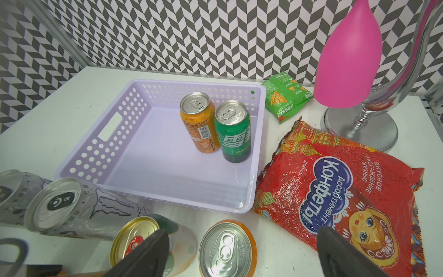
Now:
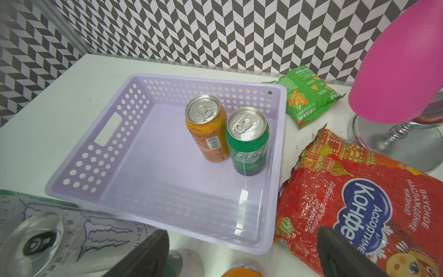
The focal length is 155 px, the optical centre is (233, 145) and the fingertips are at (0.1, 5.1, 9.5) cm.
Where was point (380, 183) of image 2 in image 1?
[343, 159]
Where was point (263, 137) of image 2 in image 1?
[245, 123]
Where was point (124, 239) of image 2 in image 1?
[126, 211]
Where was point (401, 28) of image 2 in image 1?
[339, 33]
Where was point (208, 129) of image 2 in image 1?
[199, 118]
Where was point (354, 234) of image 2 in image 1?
[323, 200]
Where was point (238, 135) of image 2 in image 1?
[224, 121]
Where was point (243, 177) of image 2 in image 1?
[233, 164]
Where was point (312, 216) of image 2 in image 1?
[289, 189]
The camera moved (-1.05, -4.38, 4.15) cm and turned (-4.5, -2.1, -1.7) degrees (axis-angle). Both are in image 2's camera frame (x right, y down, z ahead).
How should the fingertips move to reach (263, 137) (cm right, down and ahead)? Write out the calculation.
In image 1: (245, 123)
Lens distortion: small
Corrected for the turn = (245, 123) rotated by (4.5, 2.1, 1.7) degrees = (252, 111)
Shift in y = 111 - 137 = -26 px
Pixels from centre = 111 - 145 = -34 px
Depth = (focal length * move down - pixels from centre * move ahead) / shift = (155 * (-4.38) - (-34) * 4.15) / (-26) = (-678.9 - (-141.1)) / (-26) = -537.8 / (-26) = 20.7 cm
Right of the camera ≈ 3.9 cm
Down from the camera ≈ -0.9 cm
Offset = (right, down, depth) - fingertips = (3.9, -0.9, 20.7) - (0.1, 5.1, 9.5) = (3.8, -6.0, 11.2) cm
Between the fingers? no
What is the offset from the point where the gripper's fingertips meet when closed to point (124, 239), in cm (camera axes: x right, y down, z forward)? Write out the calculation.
In image 1: (126, 211)
Lens distortion: small
Corrected for the turn = (126, 211) rotated by (4.5, 2.1, 1.7) degrees = (135, 193)
Shift in y = 193 - 239 = -46 px
Pixels from centre = 193 - 145 = 48 px
Depth = (focal length * move down - pixels from centre * move ahead) / shift = (155 * (-4.38) - 48 * 4.15) / (-46) = (-678.9 - 199.2) / (-46) = -878.1 / (-46) = 19.1 cm
Right of the camera ≈ -13.6 cm
Down from the camera ≈ 10.8 cm
Offset = (right, down, depth) - fingertips = (-13.6, 10.8, 19.1) - (0.1, 5.1, 9.5) = (-13.7, 5.7, 9.6) cm
Between the fingers? no
